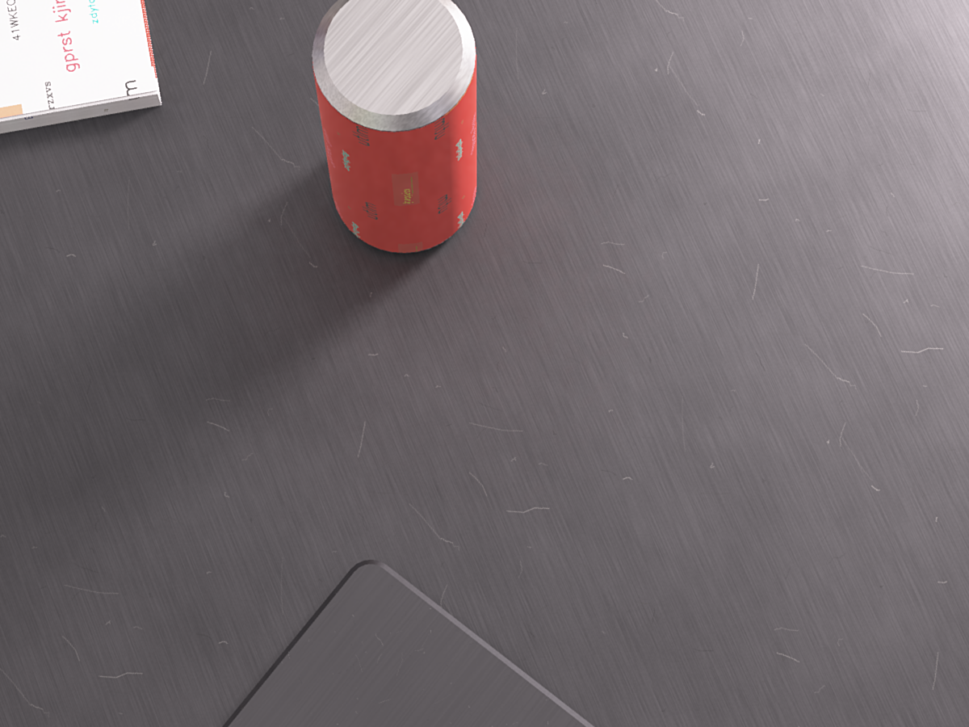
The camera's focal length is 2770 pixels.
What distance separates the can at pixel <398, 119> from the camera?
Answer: About 89.0 cm from the camera.
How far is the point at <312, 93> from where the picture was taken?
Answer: Maybe 103.5 cm.
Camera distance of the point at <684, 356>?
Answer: Around 100.7 cm.
